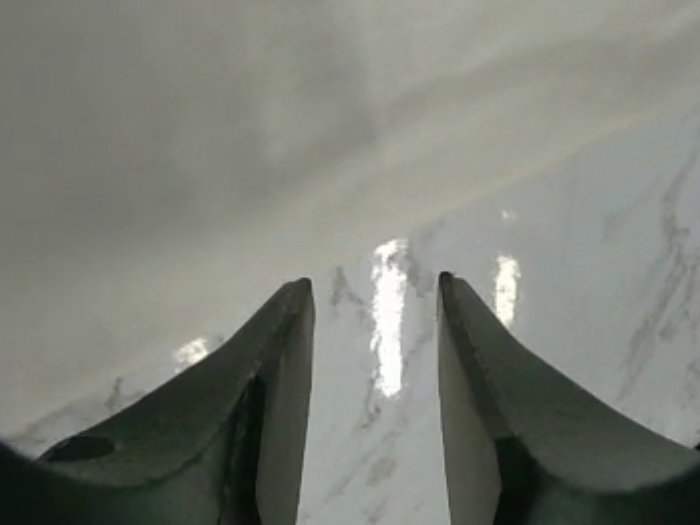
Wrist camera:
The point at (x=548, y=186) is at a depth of 243 millimetres.
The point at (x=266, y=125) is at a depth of 169 millimetres.
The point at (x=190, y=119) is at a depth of 158 millimetres.
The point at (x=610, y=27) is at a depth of 216 millimetres.
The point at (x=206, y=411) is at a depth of 87 millimetres.
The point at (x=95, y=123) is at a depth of 147 millimetres.
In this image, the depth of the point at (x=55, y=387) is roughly 175 millimetres.
